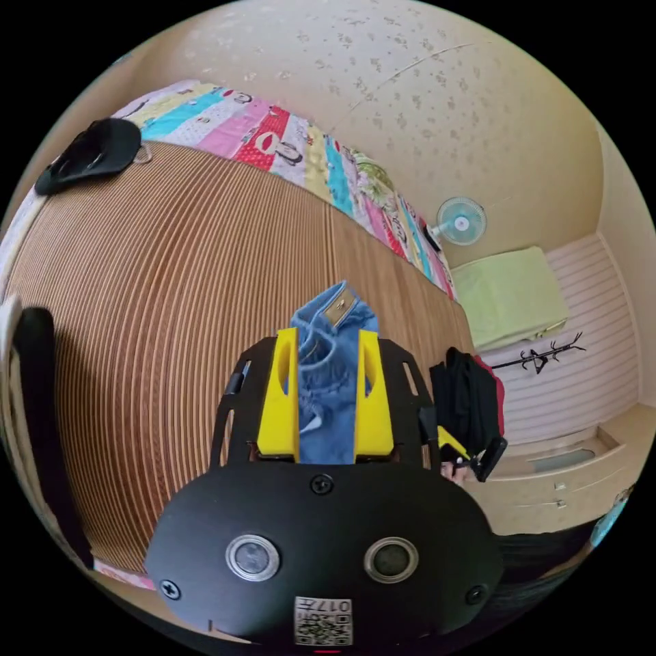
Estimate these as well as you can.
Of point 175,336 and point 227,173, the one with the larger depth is point 227,173.
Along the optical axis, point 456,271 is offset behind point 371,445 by 1991 millimetres.
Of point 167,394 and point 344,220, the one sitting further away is point 344,220.
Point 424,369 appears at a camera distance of 613 millimetres.
